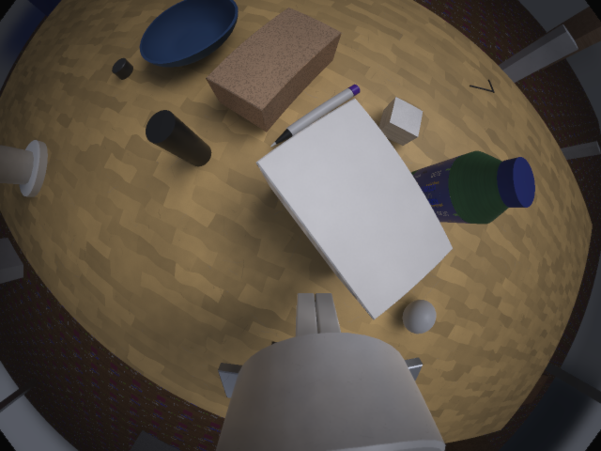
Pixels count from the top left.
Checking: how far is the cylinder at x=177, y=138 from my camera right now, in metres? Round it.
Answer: 0.13 m
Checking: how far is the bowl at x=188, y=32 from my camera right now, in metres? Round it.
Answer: 0.18 m
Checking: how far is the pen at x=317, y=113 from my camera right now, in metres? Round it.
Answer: 0.19 m
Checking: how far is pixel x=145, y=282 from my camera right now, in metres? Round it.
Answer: 0.19 m
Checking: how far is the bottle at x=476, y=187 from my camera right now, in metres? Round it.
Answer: 0.11 m
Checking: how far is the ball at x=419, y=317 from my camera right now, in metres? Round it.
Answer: 0.18 m
